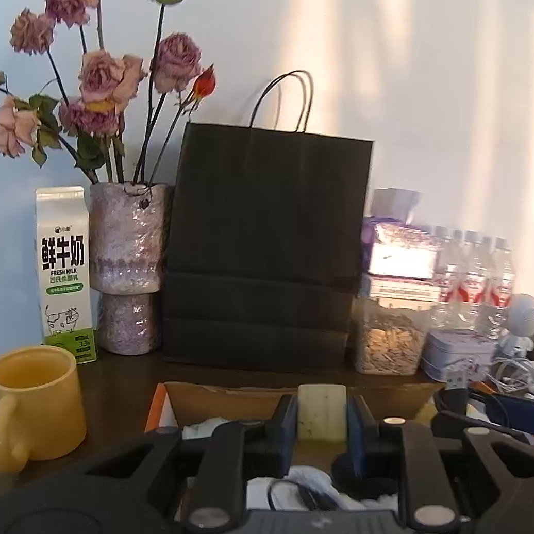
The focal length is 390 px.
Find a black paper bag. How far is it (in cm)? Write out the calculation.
Location: (269, 255)
Edge pixels: (251, 369), (276, 131)
Span in the image = √((276 − 251)² + (369 − 131)²) = 239 px
Physical span ≈ 32.6 cm
Depth = focal length × physical span ÷ span in the image = 390 × 32.6 ÷ 239 = 53.2 cm
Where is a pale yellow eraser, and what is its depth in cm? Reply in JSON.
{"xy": [322, 415], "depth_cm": 13.7}
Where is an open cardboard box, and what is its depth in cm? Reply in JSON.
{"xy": [223, 397], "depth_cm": 32.7}
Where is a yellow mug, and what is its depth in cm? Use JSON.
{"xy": [35, 405], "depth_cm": 24.8}
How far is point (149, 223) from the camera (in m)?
0.461
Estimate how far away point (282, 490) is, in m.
0.241
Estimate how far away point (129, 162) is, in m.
0.474
